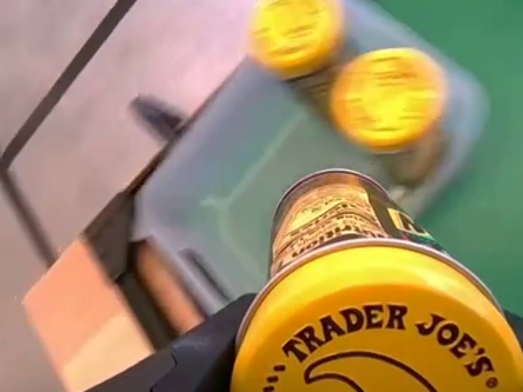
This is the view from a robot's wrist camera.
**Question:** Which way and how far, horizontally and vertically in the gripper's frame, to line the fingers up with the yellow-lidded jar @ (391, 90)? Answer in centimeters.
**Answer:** 3 right / 5 up

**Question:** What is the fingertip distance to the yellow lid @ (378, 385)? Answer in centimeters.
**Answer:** 4

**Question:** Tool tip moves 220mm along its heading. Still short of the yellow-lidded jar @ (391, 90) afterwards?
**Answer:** No.

